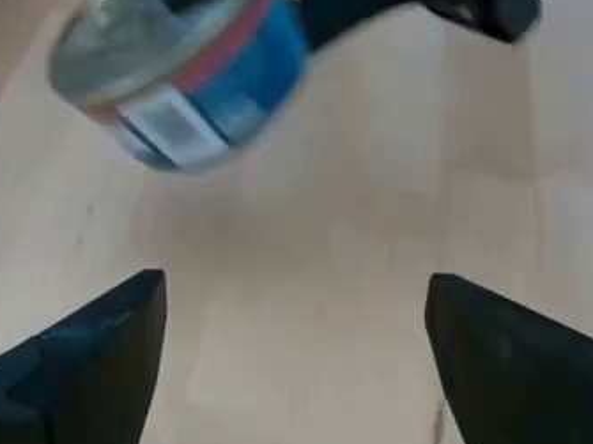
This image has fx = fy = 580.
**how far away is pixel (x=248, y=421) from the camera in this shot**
I'd say 224 millimeters.

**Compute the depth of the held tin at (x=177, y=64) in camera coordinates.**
That's 159 millimeters.

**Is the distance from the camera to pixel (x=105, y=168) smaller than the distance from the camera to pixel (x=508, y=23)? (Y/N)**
N.

